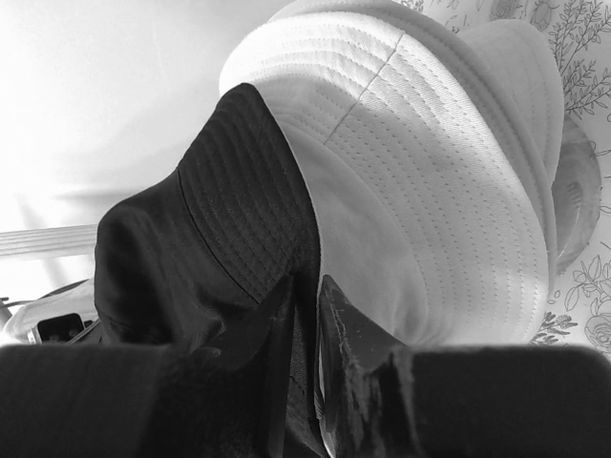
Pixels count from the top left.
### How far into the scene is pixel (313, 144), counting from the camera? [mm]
154

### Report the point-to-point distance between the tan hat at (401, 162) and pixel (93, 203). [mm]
651

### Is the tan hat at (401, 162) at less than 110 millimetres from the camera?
No

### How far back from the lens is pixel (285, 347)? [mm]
102

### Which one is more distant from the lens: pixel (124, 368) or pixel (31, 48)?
pixel (31, 48)

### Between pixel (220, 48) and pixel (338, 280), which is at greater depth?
pixel (220, 48)

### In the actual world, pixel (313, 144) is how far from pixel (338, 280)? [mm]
56

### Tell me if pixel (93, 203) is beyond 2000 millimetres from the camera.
No

